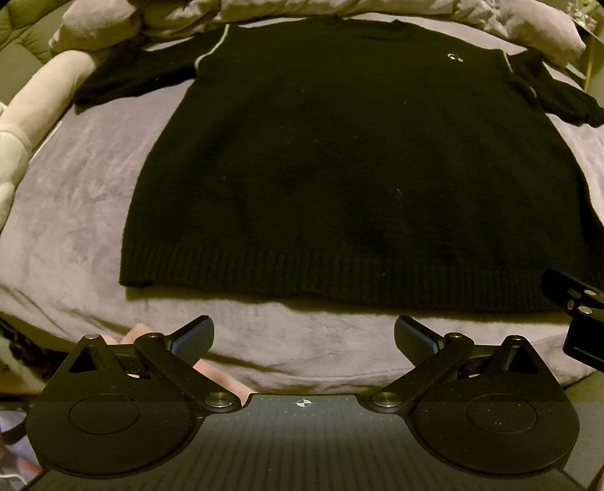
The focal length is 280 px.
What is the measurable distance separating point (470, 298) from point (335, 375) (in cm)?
12.6

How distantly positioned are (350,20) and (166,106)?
429 mm

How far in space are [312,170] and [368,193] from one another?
57 mm

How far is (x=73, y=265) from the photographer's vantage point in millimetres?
251

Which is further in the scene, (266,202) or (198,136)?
(198,136)

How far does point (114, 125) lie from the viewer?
342 millimetres

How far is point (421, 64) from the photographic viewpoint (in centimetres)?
34.6

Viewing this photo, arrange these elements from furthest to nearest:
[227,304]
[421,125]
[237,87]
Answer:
[237,87] > [421,125] > [227,304]

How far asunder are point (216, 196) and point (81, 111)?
45.4 cm

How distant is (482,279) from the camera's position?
20.4cm

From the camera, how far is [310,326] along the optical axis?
21.7 centimetres

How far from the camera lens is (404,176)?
0.240 metres

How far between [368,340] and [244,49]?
46.9 centimetres

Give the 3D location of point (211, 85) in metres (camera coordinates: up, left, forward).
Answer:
(0.226, 0.124, 0.329)

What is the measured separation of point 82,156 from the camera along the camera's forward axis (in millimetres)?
317

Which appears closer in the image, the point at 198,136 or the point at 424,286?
the point at 424,286

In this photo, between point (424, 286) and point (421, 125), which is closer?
point (424, 286)

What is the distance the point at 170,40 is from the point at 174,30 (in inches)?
1.36

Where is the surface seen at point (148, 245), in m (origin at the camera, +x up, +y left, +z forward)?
(0.004, 0.139, 0.230)

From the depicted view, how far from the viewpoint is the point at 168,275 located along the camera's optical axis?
221 millimetres

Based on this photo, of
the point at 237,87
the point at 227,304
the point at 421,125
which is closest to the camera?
the point at 227,304

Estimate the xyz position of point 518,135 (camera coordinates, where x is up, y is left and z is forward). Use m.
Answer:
(0.148, -0.279, 0.263)

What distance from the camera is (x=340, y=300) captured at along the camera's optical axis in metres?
0.213
